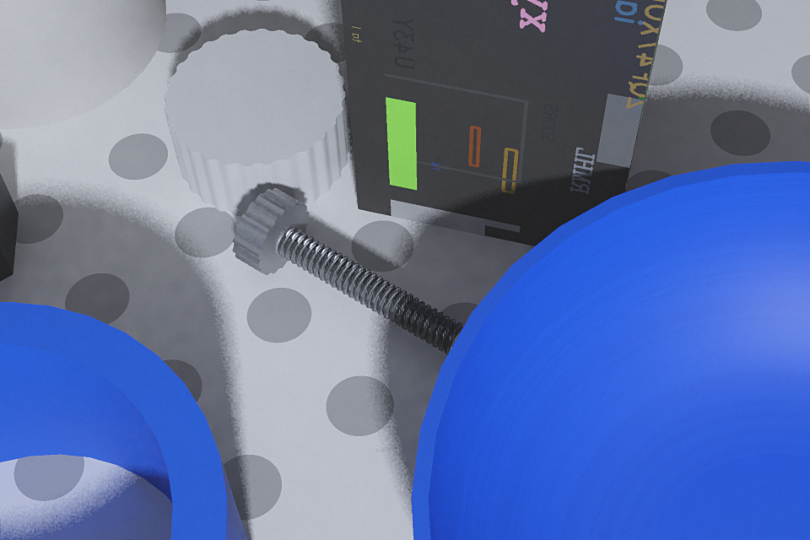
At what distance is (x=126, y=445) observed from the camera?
262 mm

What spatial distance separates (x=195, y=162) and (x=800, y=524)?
6.26 inches

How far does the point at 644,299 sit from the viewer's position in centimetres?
27.2

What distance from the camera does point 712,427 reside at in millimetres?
274

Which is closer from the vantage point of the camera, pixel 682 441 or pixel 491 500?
pixel 491 500

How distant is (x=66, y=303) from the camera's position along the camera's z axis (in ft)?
0.985

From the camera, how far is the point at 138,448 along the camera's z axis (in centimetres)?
25.7

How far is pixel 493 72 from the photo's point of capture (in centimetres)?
26.0

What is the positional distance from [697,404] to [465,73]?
8.8 cm

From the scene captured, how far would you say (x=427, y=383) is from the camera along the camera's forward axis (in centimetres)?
28.7

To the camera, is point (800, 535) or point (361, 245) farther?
point (361, 245)

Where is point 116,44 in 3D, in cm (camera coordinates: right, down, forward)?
(-7.4, -5.8, 32.5)

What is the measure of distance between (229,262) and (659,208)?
0.346ft

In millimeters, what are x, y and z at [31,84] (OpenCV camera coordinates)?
(-94, -47, 318)

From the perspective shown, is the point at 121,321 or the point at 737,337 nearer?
the point at 737,337

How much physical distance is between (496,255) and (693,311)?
52mm

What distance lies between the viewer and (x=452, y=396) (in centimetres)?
23.6

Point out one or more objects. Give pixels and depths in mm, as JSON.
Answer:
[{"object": "cap", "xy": [258, 119], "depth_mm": 304}]
